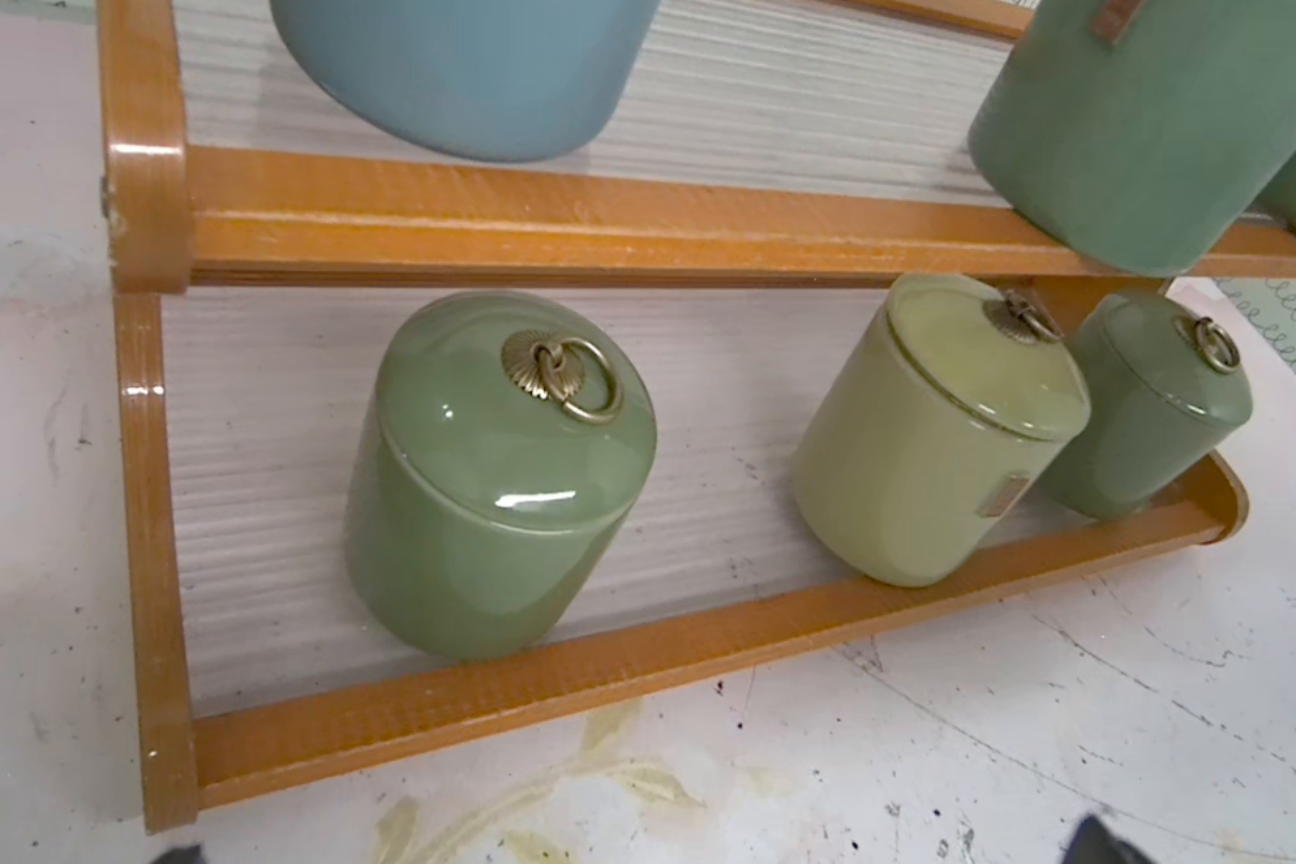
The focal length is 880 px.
**Trimming the picture from its right side, which would disappear sooner: the bottom green canister located at [496, 481] or the cream canister located at [932, 433]?**
the cream canister

**If the bottom green canister located at [496, 481] and the cream canister located at [932, 433] swapped places, which way would the cream canister located at [932, 433] have to move across the image, right or left?**
left

